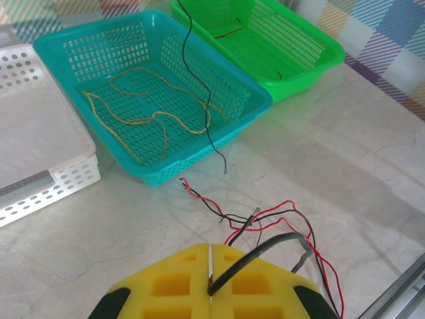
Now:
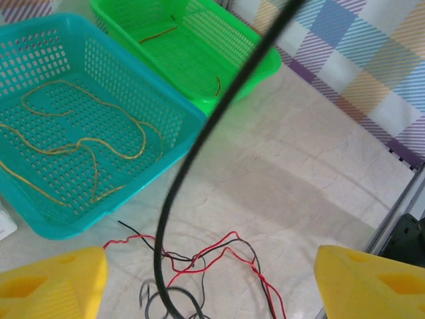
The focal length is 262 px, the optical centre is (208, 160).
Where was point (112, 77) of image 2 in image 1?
[185, 64]
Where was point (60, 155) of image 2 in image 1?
[136, 125]
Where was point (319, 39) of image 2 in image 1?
[386, 38]
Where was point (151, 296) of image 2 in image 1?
hidden
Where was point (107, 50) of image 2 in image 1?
[183, 39]
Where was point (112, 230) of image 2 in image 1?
[176, 191]
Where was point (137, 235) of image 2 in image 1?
[199, 197]
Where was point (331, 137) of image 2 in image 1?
[396, 134]
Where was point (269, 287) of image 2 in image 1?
[324, 262]
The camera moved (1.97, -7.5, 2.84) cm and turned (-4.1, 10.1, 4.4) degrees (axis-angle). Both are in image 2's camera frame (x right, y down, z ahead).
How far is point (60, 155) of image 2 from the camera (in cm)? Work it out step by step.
Match in image 1: (136, 125)
Lens distortion: small
With the camera's turn undone = (136, 125) rotated by (4.1, -10.1, -4.4) degrees = (78, 111)
Parallax in y = 111 - 155 = -44 px
Pixels from centre = 111 - 160 = -49 px
Depth = (focal length * move down - pixels from centre * move ahead) / parallax = (262 * (-7.5) - (-49) * 2.84) / (-44) = (-1965 - (-139.16)) / (-44) = -1825.84 / (-44) = 41.5 cm
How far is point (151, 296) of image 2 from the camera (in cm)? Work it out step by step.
Match in image 1: hidden, so can't triangulate
Estimated depth ~ 34.3 cm
